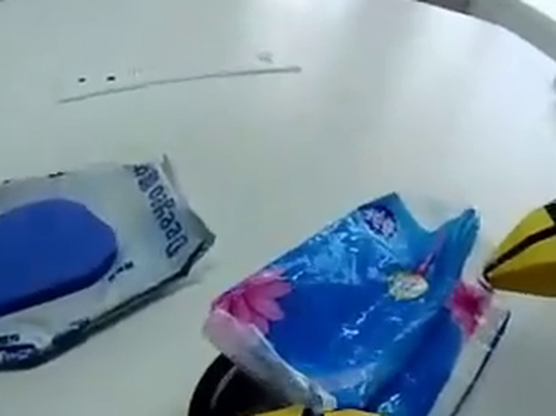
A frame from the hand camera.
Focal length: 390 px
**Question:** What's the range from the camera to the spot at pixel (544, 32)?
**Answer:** 1691 millimetres.

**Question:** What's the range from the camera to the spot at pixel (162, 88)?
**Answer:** 379 millimetres.

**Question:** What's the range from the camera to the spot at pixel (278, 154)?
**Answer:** 329 millimetres.

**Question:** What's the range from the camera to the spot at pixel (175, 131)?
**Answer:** 329 millimetres.

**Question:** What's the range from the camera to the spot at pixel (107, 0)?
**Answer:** 604 millimetres.

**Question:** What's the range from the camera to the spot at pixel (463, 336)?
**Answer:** 168 millimetres.

